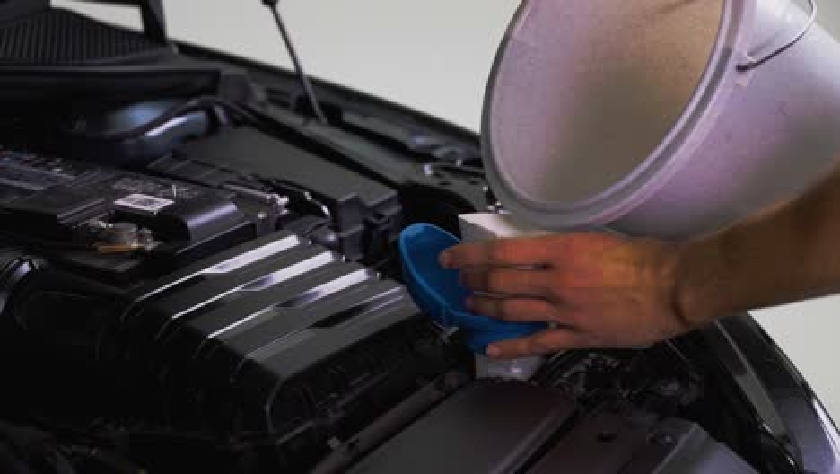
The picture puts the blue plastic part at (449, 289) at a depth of 1.2 metres.
